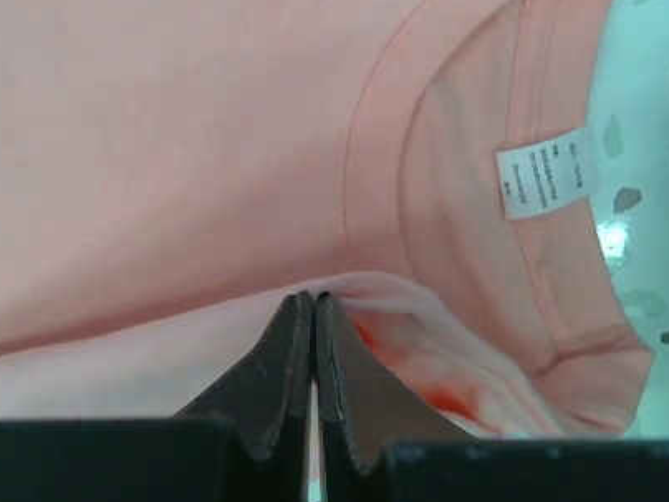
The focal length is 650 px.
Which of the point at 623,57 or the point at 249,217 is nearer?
the point at 623,57

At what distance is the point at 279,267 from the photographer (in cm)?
25.5

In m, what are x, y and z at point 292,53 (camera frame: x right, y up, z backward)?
(-0.015, 0.071, -0.233)

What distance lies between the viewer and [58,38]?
0.785 ft

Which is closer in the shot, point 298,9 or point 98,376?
point 298,9

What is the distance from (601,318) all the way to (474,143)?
0.268 feet

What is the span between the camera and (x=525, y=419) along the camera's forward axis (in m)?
0.206

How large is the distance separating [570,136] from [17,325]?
234 mm

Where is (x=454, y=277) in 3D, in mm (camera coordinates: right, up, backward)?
(45, -10, -245)

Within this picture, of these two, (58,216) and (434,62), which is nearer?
(434,62)

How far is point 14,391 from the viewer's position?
10.46 inches

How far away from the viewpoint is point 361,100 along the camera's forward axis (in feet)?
0.766

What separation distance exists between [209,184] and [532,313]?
13.1cm

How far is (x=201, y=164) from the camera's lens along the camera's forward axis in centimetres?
24.9

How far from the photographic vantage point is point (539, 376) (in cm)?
24.9

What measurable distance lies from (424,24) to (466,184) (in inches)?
2.29

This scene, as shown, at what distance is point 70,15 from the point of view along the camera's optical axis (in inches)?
9.30

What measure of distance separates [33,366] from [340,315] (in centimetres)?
18.7

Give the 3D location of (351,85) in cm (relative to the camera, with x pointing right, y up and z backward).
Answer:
(0.6, 6.0, -23.4)

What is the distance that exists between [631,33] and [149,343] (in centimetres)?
20.6

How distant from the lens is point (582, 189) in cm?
23.5
